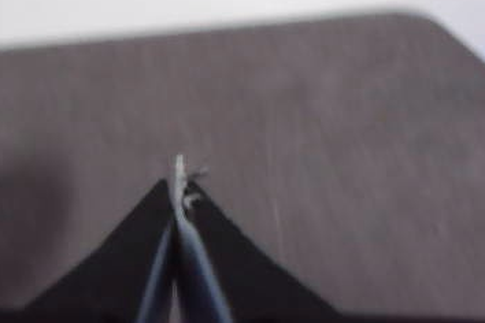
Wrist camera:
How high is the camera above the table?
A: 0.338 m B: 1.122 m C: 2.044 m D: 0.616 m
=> A
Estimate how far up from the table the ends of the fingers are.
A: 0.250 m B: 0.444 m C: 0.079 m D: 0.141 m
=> A
